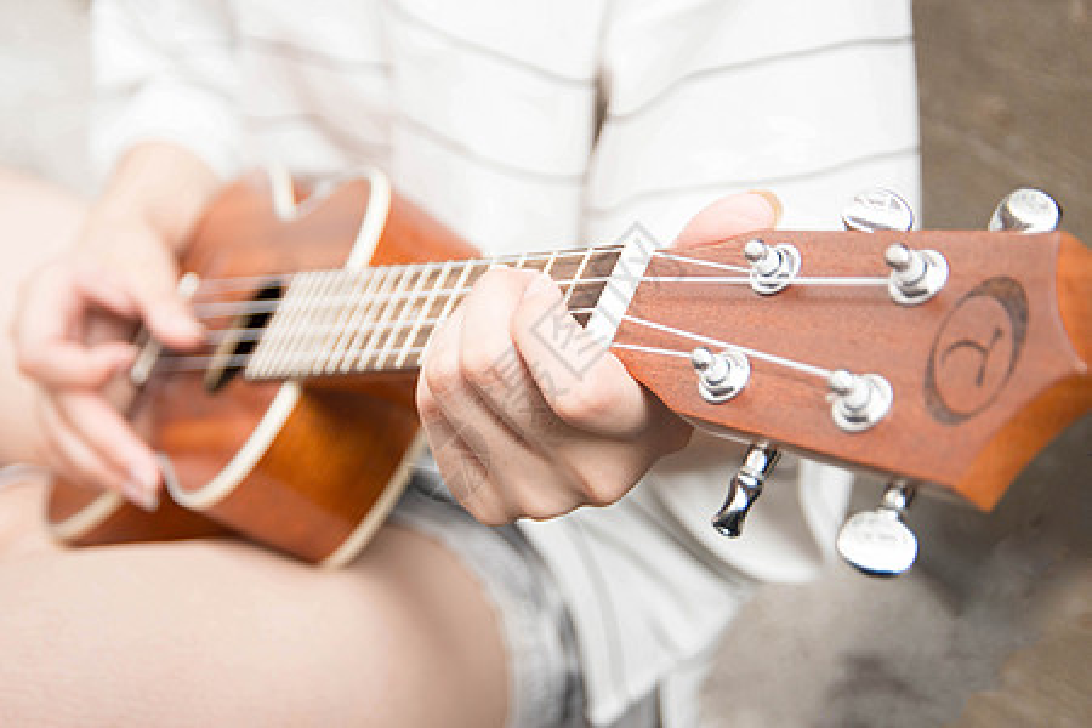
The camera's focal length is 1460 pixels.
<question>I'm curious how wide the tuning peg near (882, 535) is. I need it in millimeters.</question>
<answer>16 millimetres</answer>
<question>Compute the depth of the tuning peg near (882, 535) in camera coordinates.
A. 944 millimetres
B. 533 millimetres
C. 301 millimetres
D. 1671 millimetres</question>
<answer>C</answer>
